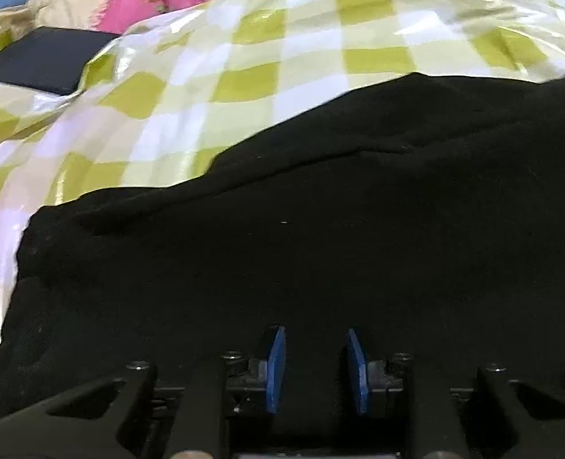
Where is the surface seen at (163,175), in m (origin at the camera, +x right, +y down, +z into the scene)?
(-0.082, -0.037, 0.286)

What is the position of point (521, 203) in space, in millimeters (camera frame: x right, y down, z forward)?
(100, -11, 160)

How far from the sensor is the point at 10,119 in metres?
0.367

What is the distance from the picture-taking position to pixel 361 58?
0.325 metres

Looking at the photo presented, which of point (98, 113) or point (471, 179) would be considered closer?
point (471, 179)

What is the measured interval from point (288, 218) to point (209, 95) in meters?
0.203

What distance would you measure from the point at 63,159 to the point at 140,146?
6.2 cm

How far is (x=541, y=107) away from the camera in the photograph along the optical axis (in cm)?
18.9

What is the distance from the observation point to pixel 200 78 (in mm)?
366

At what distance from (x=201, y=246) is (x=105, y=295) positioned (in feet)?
0.157

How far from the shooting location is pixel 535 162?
0.559 feet

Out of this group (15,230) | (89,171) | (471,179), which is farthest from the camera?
(89,171)

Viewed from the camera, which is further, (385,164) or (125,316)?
(385,164)

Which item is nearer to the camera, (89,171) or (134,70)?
(89,171)

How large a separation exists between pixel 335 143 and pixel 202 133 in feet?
0.443

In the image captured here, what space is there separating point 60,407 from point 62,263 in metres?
0.128

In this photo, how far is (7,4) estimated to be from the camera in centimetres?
51.1

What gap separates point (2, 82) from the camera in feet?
1.308

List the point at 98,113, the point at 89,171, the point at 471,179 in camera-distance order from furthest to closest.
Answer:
the point at 98,113 > the point at 89,171 > the point at 471,179

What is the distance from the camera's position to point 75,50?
0.510 m

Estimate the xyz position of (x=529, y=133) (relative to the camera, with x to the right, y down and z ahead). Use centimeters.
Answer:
(12.0, -4.8, 18.0)

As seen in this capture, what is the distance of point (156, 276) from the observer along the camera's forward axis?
0.177 metres

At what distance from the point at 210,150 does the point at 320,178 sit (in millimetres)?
123
